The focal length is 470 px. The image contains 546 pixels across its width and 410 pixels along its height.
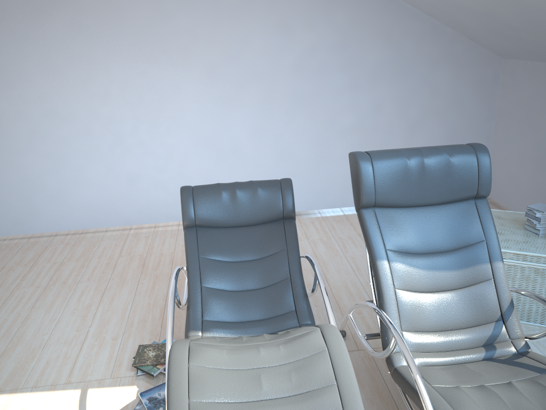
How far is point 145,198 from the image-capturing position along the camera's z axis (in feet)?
15.8

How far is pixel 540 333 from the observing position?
87.3 inches

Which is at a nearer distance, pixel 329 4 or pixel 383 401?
pixel 383 401

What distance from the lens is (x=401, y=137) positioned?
16.1 feet

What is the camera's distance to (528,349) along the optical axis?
88.7 inches

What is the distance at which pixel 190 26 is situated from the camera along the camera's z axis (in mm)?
4310

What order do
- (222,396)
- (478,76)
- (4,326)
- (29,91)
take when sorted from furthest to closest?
(478,76) > (29,91) > (4,326) > (222,396)

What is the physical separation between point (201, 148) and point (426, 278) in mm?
2895

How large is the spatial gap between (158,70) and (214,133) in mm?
780

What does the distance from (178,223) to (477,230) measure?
322 cm

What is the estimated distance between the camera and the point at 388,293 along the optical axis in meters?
2.32

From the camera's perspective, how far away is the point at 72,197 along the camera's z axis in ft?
15.5

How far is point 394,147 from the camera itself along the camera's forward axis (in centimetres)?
494

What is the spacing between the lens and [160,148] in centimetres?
466

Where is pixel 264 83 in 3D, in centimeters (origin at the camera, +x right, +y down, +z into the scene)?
(-8, -117, 456)

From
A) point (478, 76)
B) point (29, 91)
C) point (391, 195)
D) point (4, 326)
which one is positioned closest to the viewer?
point (391, 195)

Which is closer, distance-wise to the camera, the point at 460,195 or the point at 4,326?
the point at 460,195

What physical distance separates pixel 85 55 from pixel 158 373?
2977 millimetres

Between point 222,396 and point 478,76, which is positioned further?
point 478,76

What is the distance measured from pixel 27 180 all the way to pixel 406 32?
3.94 metres

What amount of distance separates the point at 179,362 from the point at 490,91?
14.4 feet

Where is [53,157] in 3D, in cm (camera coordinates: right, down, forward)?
(-212, -46, 456)

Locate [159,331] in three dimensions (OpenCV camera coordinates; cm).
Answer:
(-77, 86, 320)
